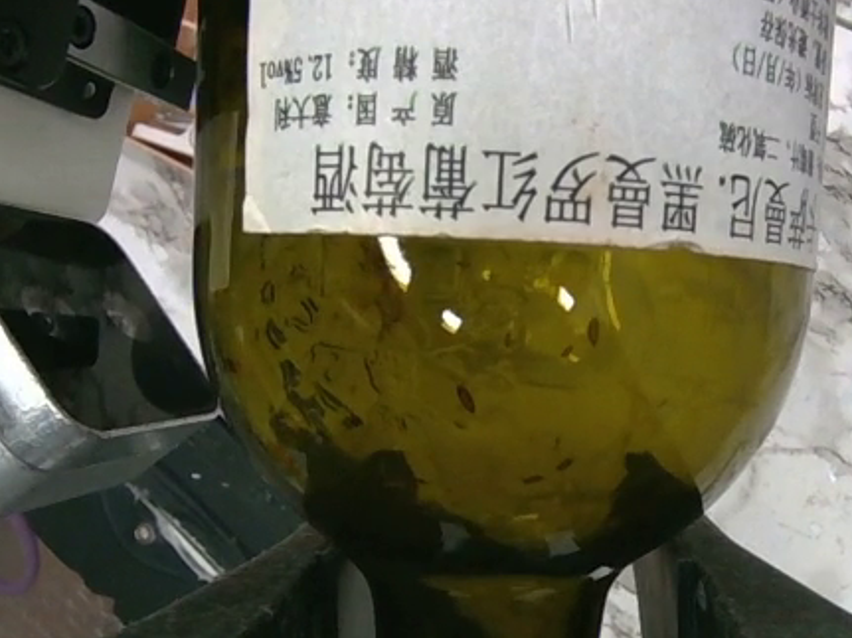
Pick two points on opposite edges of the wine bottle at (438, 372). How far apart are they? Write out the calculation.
Real span ≈ 6.4 cm
Endpoints: (216, 372), (791, 372)
Span in pixels = 791 - 216 = 575 px
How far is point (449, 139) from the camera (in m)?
0.075
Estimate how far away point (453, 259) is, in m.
0.078
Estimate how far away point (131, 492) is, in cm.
48.4
